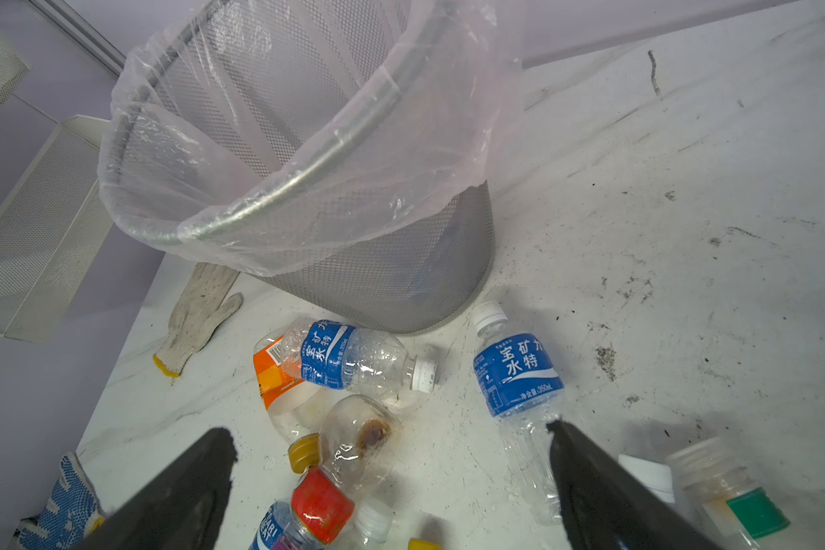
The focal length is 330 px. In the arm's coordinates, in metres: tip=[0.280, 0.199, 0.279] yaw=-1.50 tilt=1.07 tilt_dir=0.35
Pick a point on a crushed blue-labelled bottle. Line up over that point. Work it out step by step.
Crushed blue-labelled bottle: at (518, 379)
Spot straight below the gripper: (513, 454)
Offset right in the picture ≈ 0.021 m
Offset up in the picture ≈ 0.049 m
Picture right, in the arm's axes = (cos(yaw), sin(yaw)) = (cos(-1.50), sin(-1.50)) = (0.071, -0.997)
Picture up, in the arm's axes = (-sin(yaw), cos(yaw)) = (0.997, 0.071)
Move = offset right * picture right + offset up * picture up = 0.021 * (0.071, -0.997) + 0.049 * (0.997, 0.071) = (0.050, -0.017) m
New position = tip + move = (0.280, 0.199) + (0.050, -0.017) = (0.330, 0.182) m
Distance to move = sqrt(0.050^2 + (-0.017)^2) = 0.053 m
Lined up to begin with (within 0.02 m)? 0.053 >= 0.02, so no
